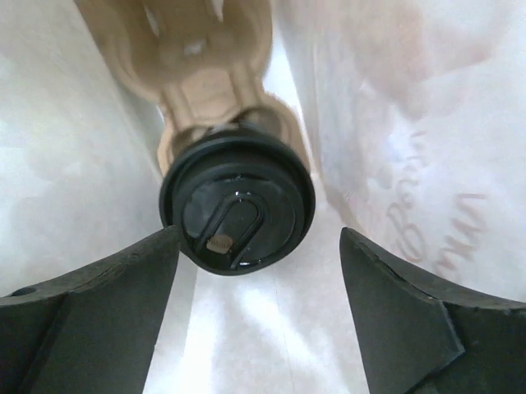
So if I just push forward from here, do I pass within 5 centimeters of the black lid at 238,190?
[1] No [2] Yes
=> 2
